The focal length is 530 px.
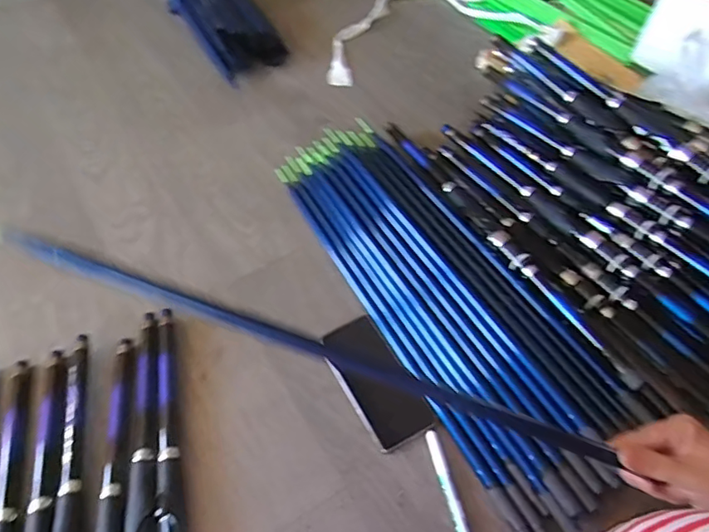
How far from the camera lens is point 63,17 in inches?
45.09

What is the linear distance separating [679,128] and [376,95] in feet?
1.55

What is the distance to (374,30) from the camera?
1.08 meters

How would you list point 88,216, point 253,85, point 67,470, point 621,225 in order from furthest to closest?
point 253,85 > point 88,216 > point 621,225 > point 67,470

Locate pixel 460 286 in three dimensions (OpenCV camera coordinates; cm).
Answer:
(13.5, 2.6, 69.0)

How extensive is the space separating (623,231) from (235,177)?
568 mm

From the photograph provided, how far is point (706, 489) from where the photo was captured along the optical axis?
42.3 cm

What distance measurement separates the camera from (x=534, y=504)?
1.821 feet

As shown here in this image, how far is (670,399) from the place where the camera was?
23.98 inches

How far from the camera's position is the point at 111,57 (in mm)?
1067

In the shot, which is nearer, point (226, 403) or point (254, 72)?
point (226, 403)

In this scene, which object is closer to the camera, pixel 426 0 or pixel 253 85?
pixel 253 85

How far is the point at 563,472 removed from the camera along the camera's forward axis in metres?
0.55

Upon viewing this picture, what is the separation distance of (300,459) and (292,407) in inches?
2.40

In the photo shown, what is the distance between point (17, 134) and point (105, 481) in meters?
0.66

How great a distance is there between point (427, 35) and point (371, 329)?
0.70m

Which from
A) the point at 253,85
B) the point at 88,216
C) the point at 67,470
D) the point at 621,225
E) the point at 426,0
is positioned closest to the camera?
the point at 67,470

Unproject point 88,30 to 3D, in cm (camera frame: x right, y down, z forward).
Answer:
(-58.8, -52.1, 112.6)

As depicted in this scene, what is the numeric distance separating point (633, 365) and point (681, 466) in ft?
0.71

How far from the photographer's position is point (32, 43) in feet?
3.54

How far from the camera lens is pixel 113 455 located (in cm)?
57.2

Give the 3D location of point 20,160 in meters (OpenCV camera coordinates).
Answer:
(-0.552, -0.174, 0.842)

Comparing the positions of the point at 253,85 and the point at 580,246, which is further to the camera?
the point at 253,85
